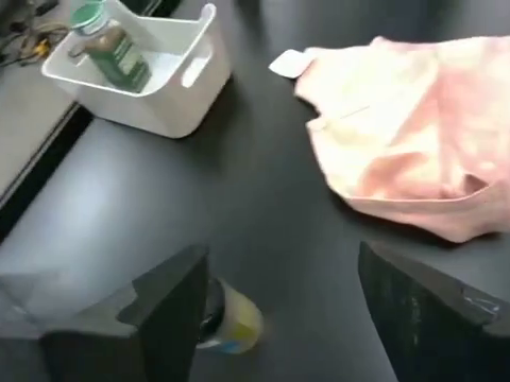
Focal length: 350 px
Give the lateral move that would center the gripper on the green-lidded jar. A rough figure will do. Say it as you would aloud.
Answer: left one hundred seventy-nine millimetres
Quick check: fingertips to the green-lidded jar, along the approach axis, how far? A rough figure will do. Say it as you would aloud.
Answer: three hundred thirty-five millimetres
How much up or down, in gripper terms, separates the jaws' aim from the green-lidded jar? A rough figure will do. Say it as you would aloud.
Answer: up eighty-one millimetres
